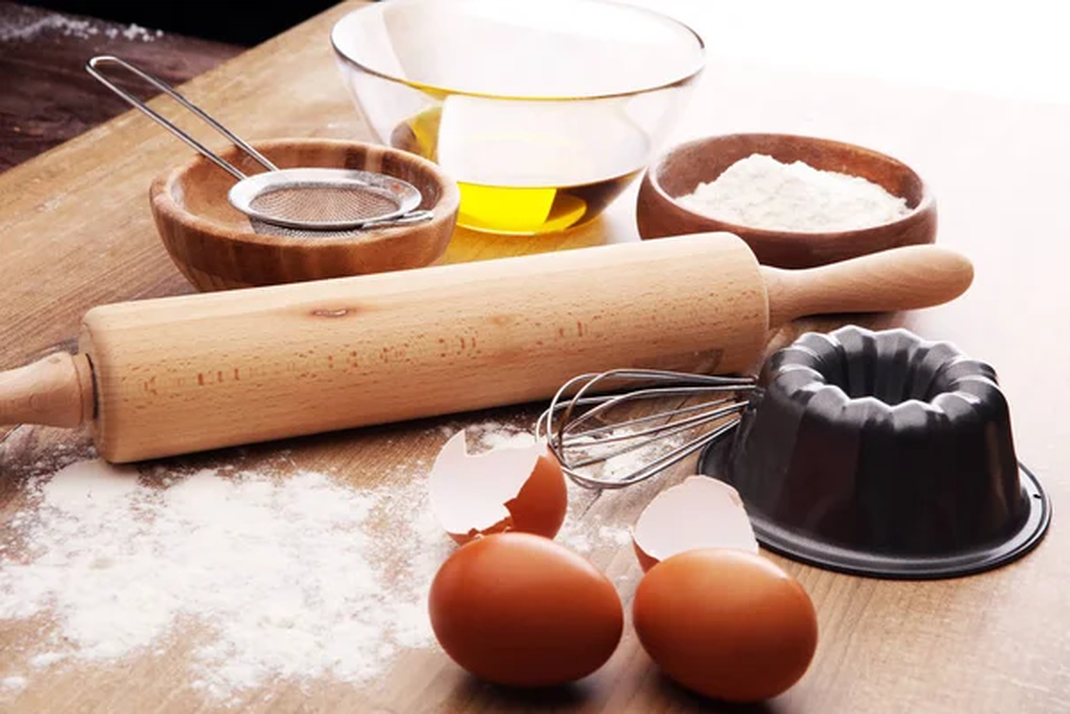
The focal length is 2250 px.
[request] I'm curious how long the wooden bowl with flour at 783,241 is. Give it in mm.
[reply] The object referred to as the wooden bowl with flour at 783,241 is roughly 126mm long.
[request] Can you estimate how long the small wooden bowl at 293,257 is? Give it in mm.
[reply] The longest measurement of the small wooden bowl at 293,257 is around 117mm.
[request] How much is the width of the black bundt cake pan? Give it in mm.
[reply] Edge to edge, the black bundt cake pan spans 107mm.
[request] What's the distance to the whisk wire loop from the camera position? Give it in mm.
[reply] From the lens, the whisk wire loop is about 834mm away.
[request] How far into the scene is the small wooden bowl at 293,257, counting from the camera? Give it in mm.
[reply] The depth of the small wooden bowl at 293,257 is 867mm.
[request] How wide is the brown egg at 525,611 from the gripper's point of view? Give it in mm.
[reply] The width across the brown egg at 525,611 works out to 45mm.
